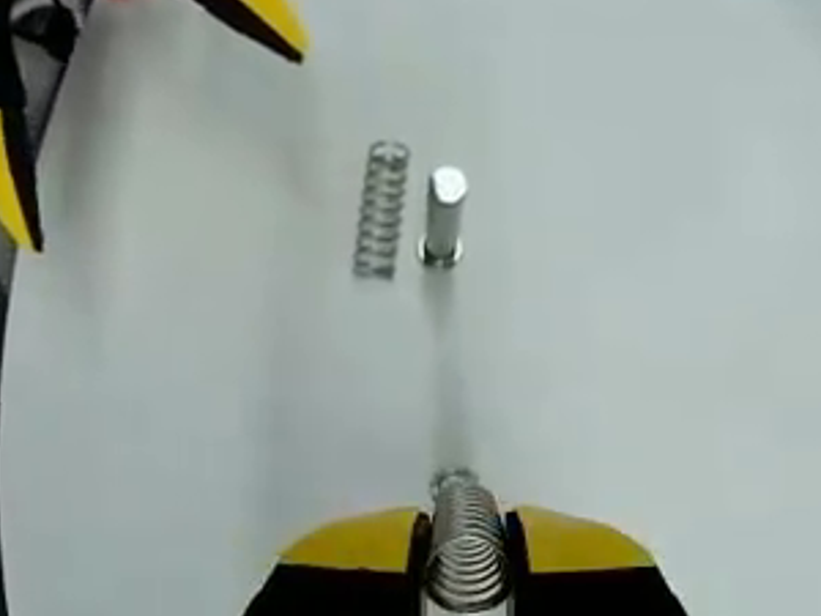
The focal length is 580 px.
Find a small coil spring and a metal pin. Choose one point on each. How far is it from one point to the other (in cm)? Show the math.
Small coil spring: pixel (384, 168), depth: about 22.3 cm
Metal pin: pixel (439, 250), depth: about 20.6 cm
Difference in the image plane: about 3.9 cm
Depth difference = 22.3 - 20.6 = 1.7 cm
Distance = sqrt(difference in the image plane^2 + depth difference^2) = sqrt(3.9^2 + 1.7^2) = 4.3 cm
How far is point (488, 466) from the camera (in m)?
0.194
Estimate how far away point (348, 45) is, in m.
0.251
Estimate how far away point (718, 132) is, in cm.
24.6
